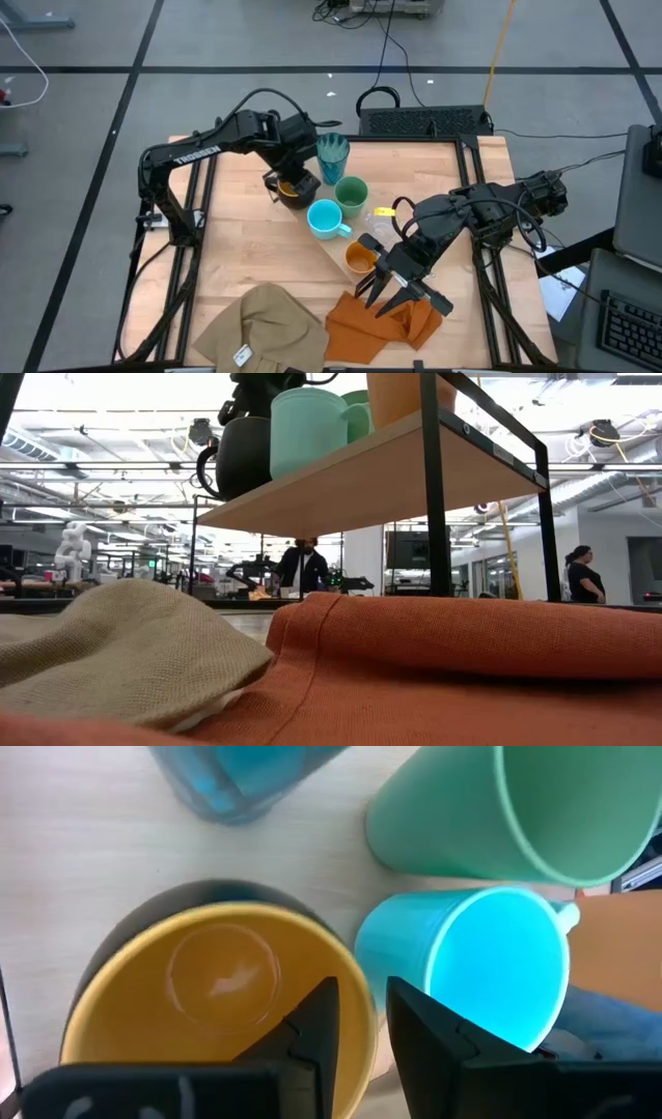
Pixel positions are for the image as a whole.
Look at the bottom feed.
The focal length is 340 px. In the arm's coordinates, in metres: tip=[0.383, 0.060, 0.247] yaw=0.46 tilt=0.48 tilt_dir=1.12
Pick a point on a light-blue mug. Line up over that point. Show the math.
Light-blue mug: at (496, 962)
Going straight down, the gripper lands at: (364, 993)
Gap right in the image ≈ 0.114 m
Gap up in the image ≈ -0.003 m
Image right, in the arm's axes = (cos(yaw), sin(yaw)) = (cos(0.46), sin(0.46)) = (0.896, 0.444)
Image up, in the arm's axes = (-sin(yaw), cos(yaw)) = (-0.444, 0.896)
Move = gap right · image right + gap up · image up = 0.114 · (0.896, 0.444) + (-0.003) · (-0.444, 0.896) = (0.103, 0.048) m
Goal = tip + move = (0.383, 0.060) + (0.103, 0.048) = (0.486, 0.108) m
Distance to move = √(0.103² + 0.048²) = 0.114 m
Lined up before the move (within 0.02 m)? 0.114 ≥ 0.02, so no
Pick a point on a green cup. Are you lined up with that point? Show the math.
Green cup: at (496, 808)
Going straight down, the gripper lands at: (364, 993)
Gap right in the image ≈ 0.037 m
Gap up in the image ≈ 0.060 m
Image right, in the arm's axes = (cos(yaw), sin(yaw)) = (cos(0.46), sin(0.46)) = (0.896, 0.444)
Image up, in the arm's axes = (-sin(yaw), cos(yaw)) = (-0.444, 0.896)
Move = gap right · image right + gap up · image up = 0.037 · (0.896, 0.444) + 0.060 · (-0.444, 0.896) = (0.007, 0.070) m
Goal = tip + move = (0.383, 0.060) + (0.007, 0.070) = (0.390, 0.130) m
Distance to move = √(0.007² + 0.070²) = 0.070 m
Lined up (within 0.02 m)? 0.070 ≥ 0.02, so no
